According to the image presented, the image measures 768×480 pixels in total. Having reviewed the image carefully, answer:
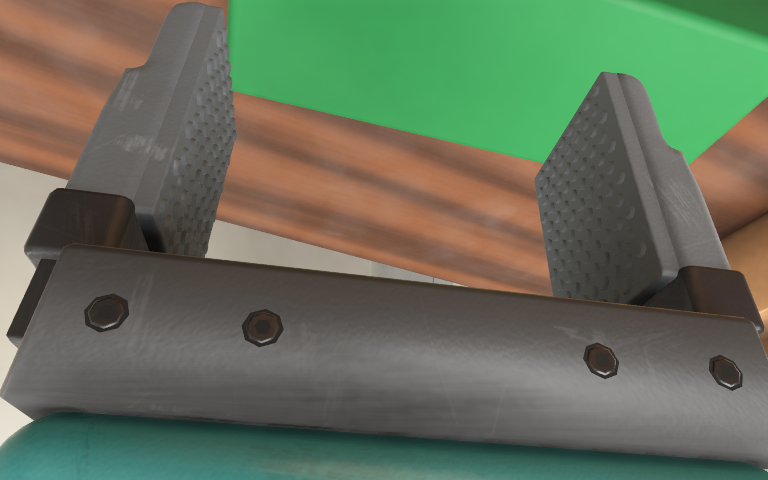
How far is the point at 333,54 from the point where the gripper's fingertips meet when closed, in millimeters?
75

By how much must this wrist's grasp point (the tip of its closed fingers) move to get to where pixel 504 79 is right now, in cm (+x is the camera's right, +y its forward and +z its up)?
(4.0, 6.9, 2.7)

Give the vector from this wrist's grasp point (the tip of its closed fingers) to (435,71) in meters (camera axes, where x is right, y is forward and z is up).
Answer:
(0.014, 0.067, 0.030)

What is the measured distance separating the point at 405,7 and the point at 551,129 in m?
0.08

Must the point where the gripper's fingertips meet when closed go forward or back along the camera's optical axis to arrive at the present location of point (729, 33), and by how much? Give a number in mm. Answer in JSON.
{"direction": "forward", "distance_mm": 51}

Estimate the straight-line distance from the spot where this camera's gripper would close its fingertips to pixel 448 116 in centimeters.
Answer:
8.9

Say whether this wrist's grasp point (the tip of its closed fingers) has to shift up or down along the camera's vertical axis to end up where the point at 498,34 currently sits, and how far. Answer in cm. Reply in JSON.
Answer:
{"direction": "up", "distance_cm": 3.8}

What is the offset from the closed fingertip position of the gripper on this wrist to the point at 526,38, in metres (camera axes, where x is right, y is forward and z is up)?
(0.044, 0.054, 0.037)

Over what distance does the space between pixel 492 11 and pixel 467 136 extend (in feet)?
0.19

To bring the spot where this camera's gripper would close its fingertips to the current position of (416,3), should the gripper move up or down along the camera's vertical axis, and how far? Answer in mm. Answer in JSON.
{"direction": "up", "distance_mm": 45}

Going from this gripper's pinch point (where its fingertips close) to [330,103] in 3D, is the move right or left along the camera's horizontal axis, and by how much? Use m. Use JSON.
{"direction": "left", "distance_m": 0.026}

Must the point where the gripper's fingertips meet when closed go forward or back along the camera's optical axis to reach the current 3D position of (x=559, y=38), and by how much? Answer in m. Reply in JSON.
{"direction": "forward", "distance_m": 0.054}

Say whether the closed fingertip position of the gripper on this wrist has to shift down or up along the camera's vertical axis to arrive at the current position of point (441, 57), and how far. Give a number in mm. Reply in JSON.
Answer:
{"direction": "up", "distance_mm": 33}

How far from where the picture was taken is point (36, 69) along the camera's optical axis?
0.859 ft

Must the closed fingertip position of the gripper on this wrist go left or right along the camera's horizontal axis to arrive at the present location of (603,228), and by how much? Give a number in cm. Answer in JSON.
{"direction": "right", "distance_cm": 4.0}

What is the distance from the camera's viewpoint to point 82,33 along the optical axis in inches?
9.60

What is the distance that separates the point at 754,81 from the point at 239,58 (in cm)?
18.8

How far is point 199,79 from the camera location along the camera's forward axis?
9.5cm

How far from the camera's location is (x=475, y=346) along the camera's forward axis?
0.07 m

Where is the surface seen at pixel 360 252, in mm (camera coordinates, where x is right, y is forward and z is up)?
(-17, 393, -9)
